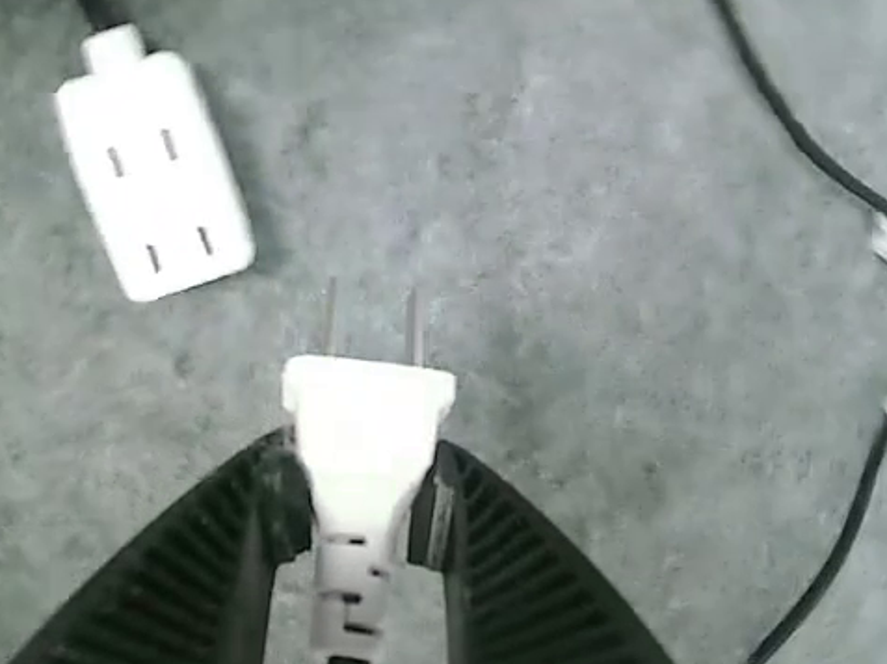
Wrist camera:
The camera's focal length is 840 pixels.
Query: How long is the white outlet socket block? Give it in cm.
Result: 5.8
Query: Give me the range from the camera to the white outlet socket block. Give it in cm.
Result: 18.3
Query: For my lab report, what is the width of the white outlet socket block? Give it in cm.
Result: 3.2
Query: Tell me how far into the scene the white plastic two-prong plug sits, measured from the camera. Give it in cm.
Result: 12.0
